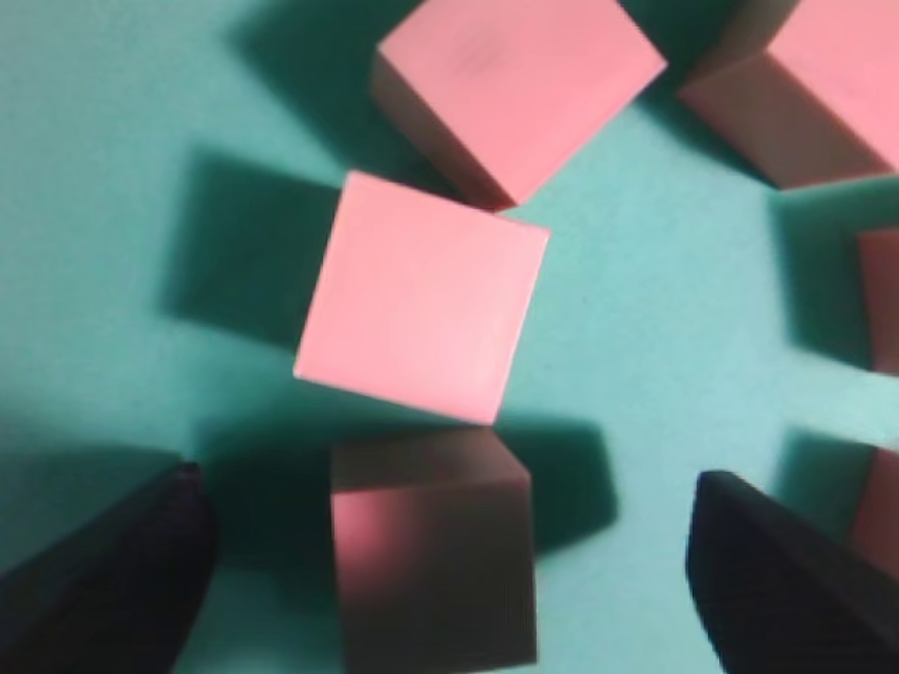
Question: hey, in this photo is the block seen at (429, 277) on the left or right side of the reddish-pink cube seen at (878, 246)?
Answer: left

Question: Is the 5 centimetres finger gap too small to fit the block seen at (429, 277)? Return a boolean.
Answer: false

